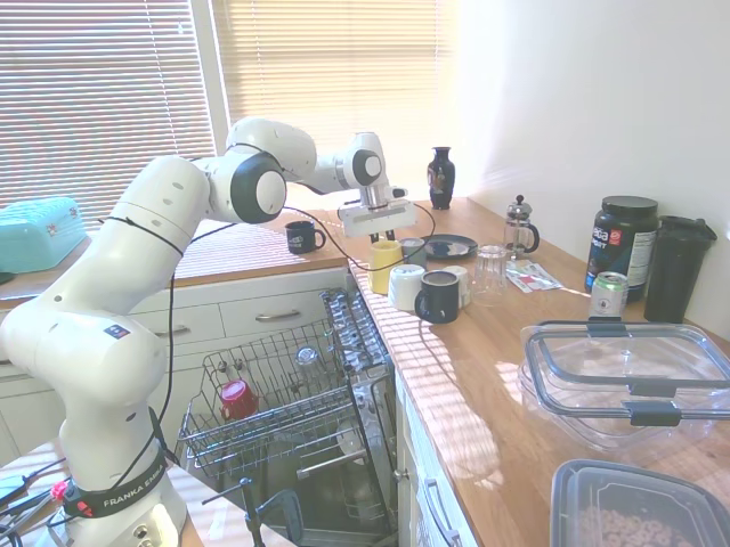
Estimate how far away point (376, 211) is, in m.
1.165
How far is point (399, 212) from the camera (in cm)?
117.1
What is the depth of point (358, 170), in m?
1.027
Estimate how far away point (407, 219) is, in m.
1.176
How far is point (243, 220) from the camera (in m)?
0.714
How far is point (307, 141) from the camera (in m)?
0.848
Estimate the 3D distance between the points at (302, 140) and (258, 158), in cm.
15.5
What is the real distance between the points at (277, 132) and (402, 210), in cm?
46.9
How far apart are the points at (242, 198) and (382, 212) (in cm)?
54.5
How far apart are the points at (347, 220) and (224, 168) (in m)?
0.496
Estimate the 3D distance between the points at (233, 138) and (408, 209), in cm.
53.3
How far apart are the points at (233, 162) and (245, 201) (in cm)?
7.7
